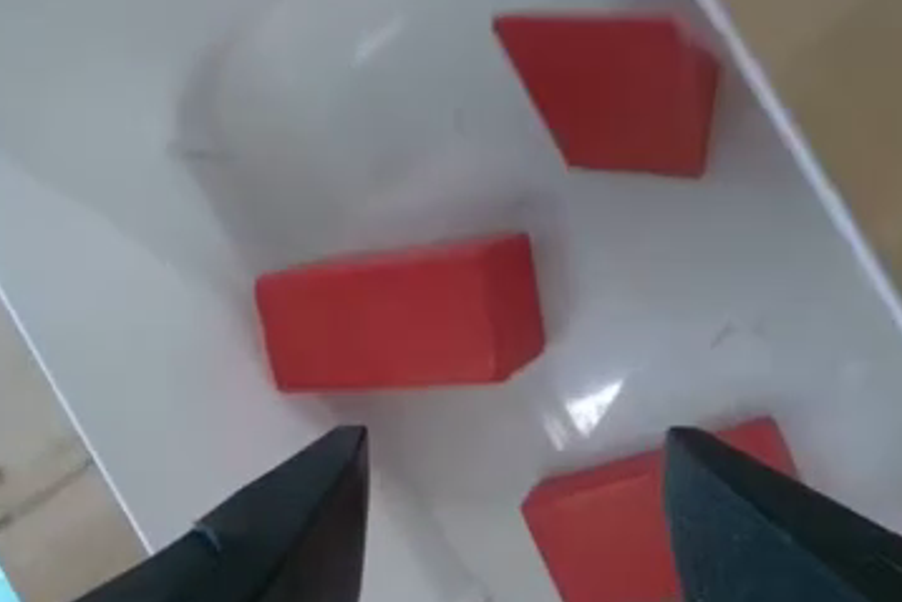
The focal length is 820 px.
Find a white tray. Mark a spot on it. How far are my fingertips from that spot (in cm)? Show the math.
Where the fingertips would meet: at (530, 470), depth ≈ 11.0 cm
White tray: at (215, 107), depth ≈ 22.7 cm
Ahead = object depth − fingertip depth = 22.7 − 11.0 = 11.7 cm
Right of the fingertips ≈ -7.7 cm
Down from the fingertips ≈ -8.1 cm
Total distance = √(ahead² + right² + down²) = √(11.7² + (-7.7)² + (-8.1)²) = 16.2 cm
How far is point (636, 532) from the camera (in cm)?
18.8
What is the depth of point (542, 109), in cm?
16.3
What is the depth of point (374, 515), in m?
0.223
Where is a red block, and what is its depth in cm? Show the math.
Location: (401, 318)
Edges: (266, 340), (539, 302)
Apparent span = √((539 − 266)² + (340 − 302)²) = 276 px
Physical span ≈ 6.6 cm
Depth = focal length × physical span / apparent span = 820 × 6.6 / 276 = 19.6 cm
